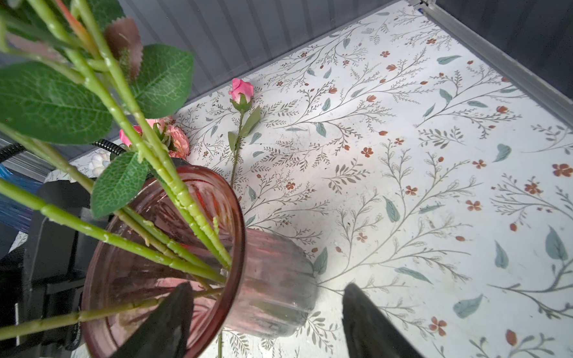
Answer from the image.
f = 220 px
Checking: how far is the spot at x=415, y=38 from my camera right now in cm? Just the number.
42.3

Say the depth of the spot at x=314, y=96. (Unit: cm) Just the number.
43.5

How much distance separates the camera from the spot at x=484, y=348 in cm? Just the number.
22.0

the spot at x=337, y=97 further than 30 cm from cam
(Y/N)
Y

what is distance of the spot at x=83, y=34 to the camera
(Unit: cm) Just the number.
7.8

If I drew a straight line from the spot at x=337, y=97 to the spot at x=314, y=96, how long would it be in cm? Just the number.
4.6

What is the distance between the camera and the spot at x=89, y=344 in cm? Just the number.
9.7

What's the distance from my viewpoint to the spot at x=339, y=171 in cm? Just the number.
34.4

